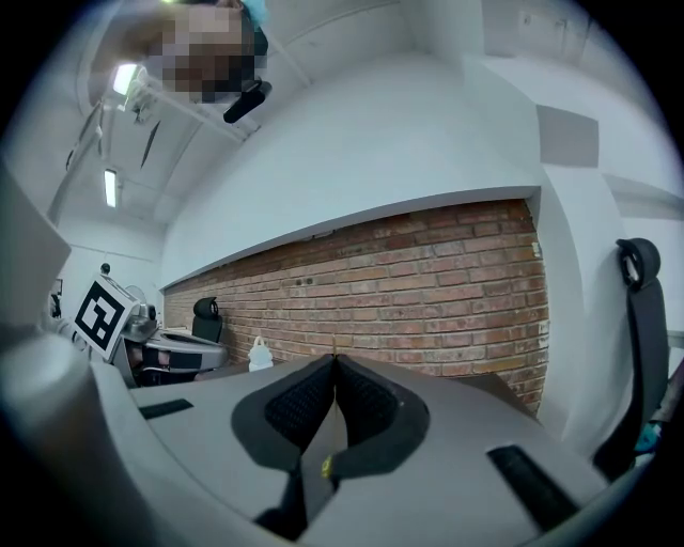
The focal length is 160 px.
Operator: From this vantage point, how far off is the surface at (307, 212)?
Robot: The z-distance from the camera to the surface at (307, 212) is 0.702 meters.
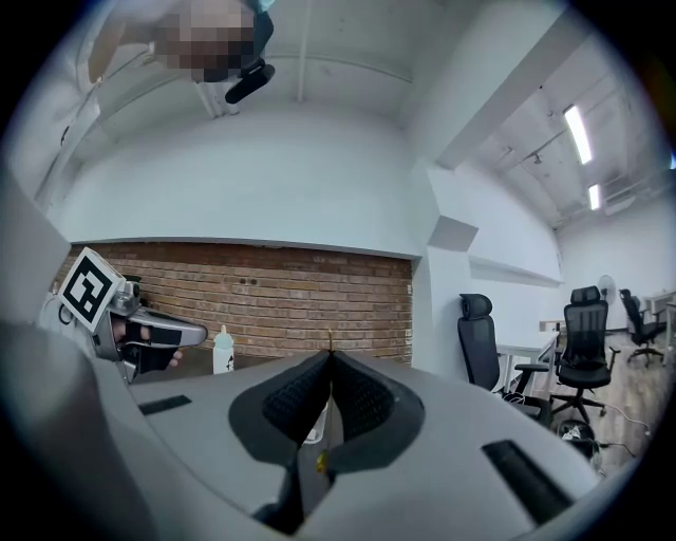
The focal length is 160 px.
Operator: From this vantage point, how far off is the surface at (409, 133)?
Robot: The z-distance from the camera to the surface at (409, 133) is 1.182 meters.
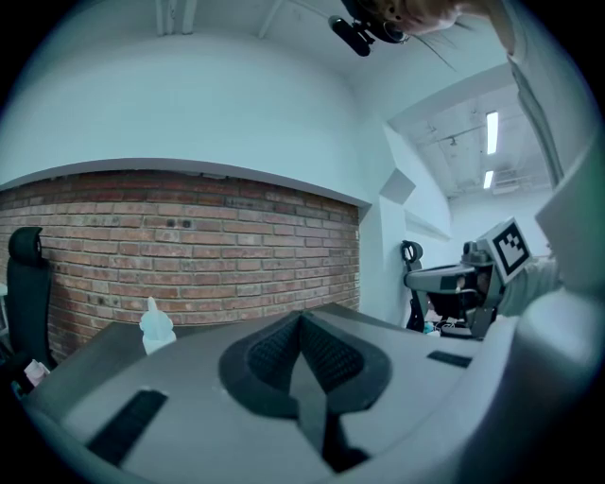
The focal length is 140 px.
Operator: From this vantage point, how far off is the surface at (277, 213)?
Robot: The z-distance from the camera to the surface at (277, 213) is 0.717 meters.
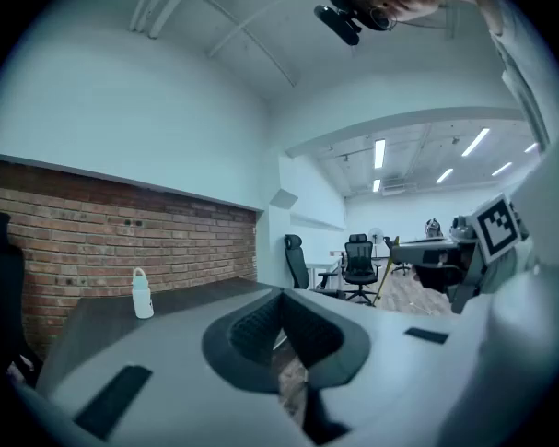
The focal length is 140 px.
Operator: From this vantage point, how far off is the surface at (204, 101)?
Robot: The z-distance from the camera to the surface at (204, 101) is 0.891 meters.
